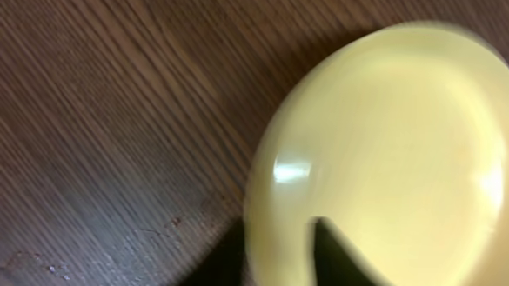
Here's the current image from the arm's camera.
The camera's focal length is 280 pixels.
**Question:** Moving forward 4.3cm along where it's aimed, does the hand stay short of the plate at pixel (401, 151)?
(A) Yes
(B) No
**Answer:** (A)

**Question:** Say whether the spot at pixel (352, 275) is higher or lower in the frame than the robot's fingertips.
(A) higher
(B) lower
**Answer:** (B)

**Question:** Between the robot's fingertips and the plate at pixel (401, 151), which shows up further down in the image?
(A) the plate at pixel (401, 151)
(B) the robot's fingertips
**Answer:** (B)

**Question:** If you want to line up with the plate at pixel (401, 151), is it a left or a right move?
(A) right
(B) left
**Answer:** (A)

